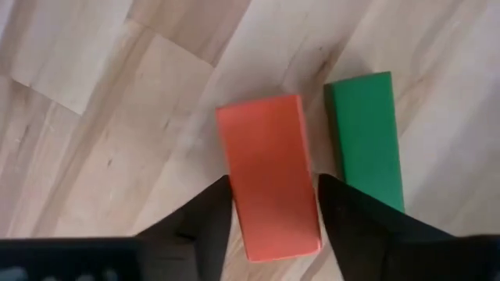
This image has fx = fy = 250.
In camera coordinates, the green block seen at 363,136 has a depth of 0.10 meters.
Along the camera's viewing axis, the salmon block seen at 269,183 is 0.09 meters out.
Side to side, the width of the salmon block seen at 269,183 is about 0.03 meters.
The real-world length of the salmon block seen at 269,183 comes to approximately 0.06 meters.
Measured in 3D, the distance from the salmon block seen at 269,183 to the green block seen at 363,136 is 0.04 meters.
